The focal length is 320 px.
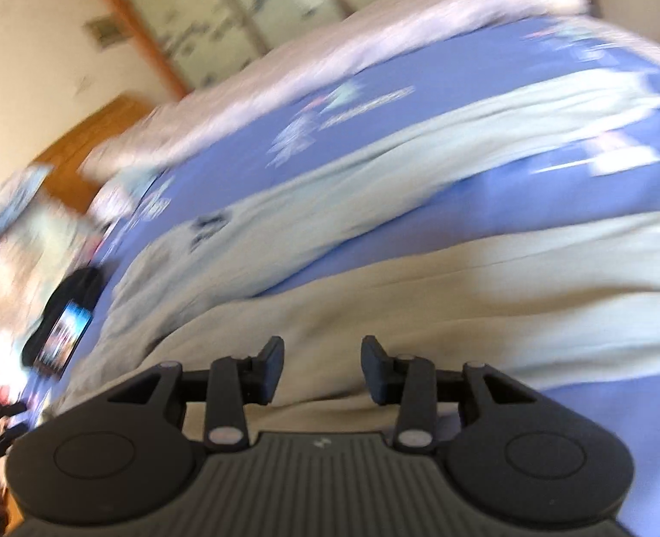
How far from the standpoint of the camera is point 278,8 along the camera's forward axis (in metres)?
1.682

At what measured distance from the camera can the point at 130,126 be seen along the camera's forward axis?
150.7 cm

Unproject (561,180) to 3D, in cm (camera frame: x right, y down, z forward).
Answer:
(21.2, -8.0, 23.0)

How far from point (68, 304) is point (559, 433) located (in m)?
0.798

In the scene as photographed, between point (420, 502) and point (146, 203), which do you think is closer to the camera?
point (420, 502)

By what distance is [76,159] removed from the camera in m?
1.154

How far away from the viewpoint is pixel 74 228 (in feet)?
2.680

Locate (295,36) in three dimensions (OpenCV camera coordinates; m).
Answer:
(-0.241, -1.651, 1.853)

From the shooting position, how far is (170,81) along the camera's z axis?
78.01 inches

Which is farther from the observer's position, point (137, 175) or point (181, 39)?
point (181, 39)

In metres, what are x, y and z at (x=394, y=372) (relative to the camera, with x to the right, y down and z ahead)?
(0.020, 0.032, 0.094)

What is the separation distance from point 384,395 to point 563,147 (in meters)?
0.323

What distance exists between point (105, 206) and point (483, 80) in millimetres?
1207

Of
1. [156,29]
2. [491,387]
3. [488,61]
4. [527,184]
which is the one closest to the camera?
[491,387]

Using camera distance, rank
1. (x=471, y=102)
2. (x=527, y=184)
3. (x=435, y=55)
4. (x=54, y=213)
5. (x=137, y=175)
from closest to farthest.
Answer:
(x=527, y=184)
(x=471, y=102)
(x=435, y=55)
(x=54, y=213)
(x=137, y=175)

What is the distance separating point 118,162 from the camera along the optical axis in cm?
108.4

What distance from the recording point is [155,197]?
0.864 metres

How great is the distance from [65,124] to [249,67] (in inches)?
43.36

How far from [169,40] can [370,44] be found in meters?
2.064

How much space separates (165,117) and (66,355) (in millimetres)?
1367

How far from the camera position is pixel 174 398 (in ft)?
0.236

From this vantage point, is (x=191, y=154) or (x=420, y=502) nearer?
(x=420, y=502)

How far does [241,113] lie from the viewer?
879mm
